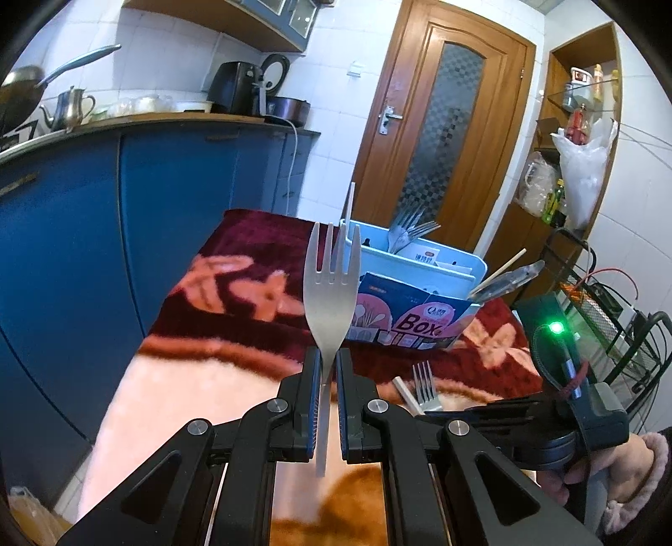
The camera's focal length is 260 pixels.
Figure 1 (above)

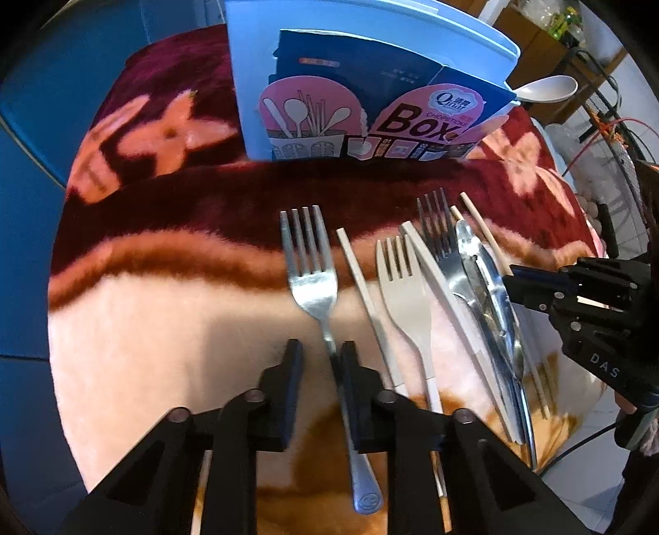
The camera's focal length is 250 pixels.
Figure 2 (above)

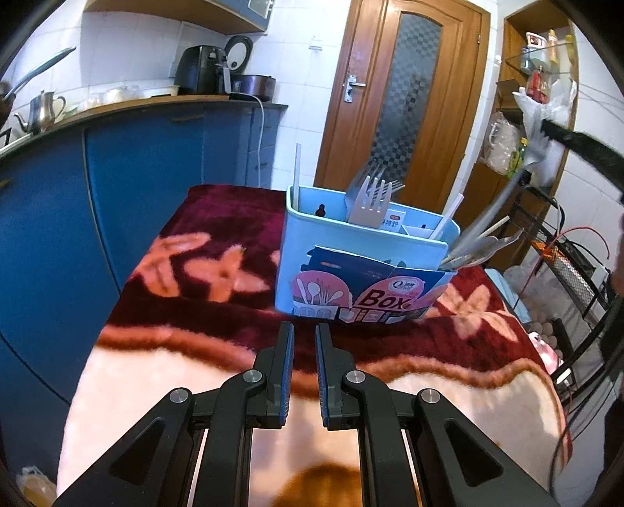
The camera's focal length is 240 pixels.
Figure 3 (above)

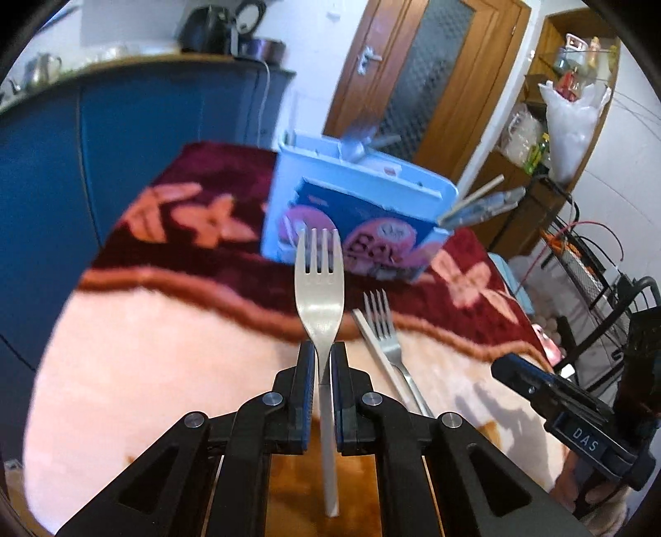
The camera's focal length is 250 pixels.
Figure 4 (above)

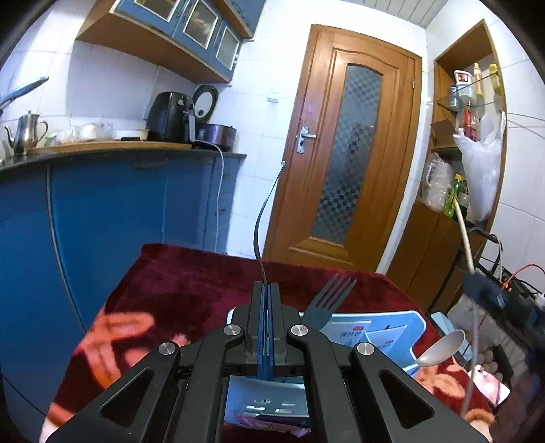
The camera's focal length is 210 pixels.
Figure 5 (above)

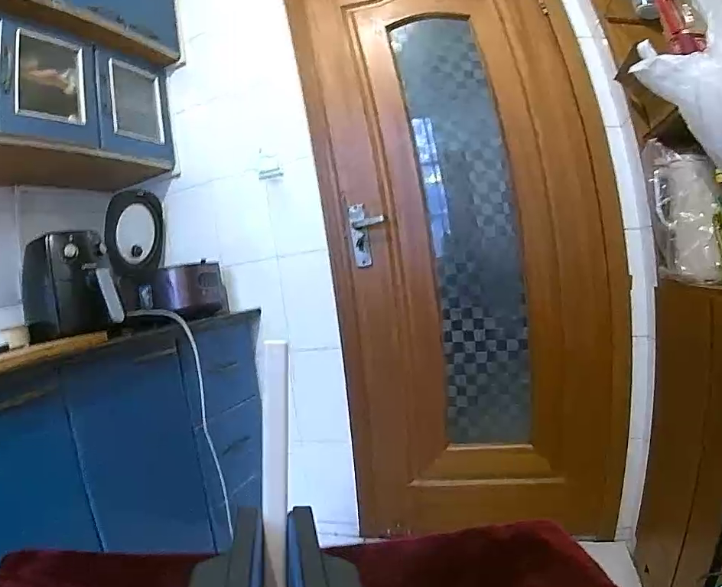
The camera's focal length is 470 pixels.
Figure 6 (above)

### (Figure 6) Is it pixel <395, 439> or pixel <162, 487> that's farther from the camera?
pixel <395, 439>

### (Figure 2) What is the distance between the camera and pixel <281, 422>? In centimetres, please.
approx. 7.0 cm

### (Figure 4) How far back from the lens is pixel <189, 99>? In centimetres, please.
approx. 55.2 cm

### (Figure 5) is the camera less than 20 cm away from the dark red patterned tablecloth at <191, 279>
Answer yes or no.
no

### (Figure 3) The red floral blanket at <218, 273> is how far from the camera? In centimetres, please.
approx. 27.4 cm

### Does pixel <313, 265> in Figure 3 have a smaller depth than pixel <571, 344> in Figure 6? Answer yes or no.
yes

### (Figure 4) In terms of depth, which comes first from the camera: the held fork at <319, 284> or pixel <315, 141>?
the held fork at <319, 284>

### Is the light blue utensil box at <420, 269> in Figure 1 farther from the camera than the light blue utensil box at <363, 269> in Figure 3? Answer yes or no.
yes

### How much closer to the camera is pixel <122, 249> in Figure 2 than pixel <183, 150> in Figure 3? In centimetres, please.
52.4 cm

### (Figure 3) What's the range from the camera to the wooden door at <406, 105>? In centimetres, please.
approx. 107.8 cm

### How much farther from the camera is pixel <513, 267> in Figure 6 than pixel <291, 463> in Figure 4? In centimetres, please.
114.4 cm

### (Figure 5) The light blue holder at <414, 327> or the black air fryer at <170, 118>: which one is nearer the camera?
the light blue holder

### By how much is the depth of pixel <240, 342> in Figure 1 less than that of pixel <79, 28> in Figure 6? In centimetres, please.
80.8 cm

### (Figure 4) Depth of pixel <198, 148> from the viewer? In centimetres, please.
approx. 39.2 cm

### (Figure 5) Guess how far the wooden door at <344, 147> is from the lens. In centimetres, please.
approx. 122.1 cm

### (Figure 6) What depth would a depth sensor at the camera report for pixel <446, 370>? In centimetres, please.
approx. 132.2 cm

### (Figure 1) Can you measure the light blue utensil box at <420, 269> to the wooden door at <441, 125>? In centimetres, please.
approx. 139.2 cm

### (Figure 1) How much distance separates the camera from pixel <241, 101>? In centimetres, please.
approx. 86.2 cm

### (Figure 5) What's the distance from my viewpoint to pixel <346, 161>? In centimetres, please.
approx. 124.9 cm

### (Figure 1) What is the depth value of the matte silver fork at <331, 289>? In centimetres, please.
approx. 11.9 cm

